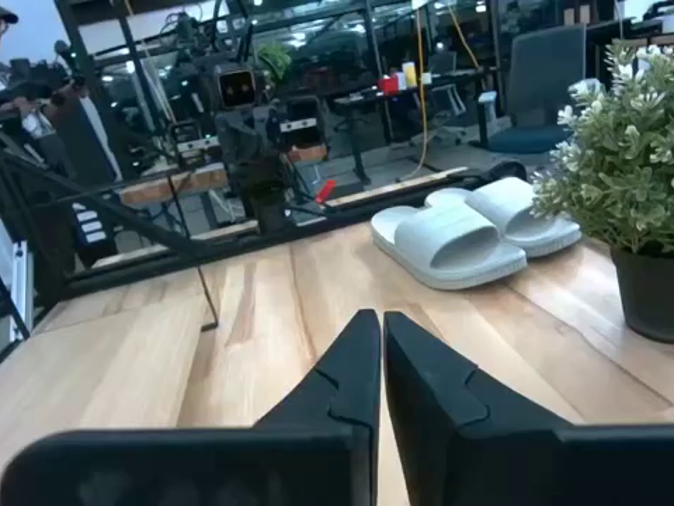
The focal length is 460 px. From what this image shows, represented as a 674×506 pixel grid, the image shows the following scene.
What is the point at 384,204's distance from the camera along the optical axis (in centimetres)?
79.5

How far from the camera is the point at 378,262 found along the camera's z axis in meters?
0.601

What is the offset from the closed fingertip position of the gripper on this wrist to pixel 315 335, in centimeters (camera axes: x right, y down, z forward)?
(-3.5, 6.6, 36.1)

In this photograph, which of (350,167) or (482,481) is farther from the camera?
(350,167)

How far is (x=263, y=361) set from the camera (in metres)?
0.444

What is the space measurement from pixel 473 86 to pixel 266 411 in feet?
16.116

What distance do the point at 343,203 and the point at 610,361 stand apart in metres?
0.584

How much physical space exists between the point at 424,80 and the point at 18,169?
4.404 m

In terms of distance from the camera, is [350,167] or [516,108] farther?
[350,167]

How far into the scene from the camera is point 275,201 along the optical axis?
747 millimetres

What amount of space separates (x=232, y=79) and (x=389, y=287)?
0.329 meters

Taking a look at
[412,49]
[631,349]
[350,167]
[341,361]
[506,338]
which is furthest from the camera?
[350,167]

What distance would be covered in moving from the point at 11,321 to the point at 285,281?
0.395m

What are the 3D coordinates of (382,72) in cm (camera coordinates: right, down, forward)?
(45.9, -180.3, 453.6)

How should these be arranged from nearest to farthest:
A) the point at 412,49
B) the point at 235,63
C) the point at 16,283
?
1. the point at 235,63
2. the point at 16,283
3. the point at 412,49

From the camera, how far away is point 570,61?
9.195 ft

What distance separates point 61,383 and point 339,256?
0.364m

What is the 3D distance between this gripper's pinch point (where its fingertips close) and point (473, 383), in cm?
4.1

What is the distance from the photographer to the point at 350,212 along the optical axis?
780 mm

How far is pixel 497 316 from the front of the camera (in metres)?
0.426

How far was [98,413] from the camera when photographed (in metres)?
0.423

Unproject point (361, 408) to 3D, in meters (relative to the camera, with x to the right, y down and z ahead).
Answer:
(0.003, 0.021, 0.062)

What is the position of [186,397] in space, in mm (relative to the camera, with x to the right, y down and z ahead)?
(-137, 131, 419)

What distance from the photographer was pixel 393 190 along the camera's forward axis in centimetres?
82.9

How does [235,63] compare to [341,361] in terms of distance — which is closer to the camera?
[341,361]

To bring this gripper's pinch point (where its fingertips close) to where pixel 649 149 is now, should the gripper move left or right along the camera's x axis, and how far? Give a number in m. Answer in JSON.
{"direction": "right", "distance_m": 0.172}

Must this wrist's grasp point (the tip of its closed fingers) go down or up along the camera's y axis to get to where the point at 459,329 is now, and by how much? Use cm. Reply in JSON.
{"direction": "down", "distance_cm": 5.3}
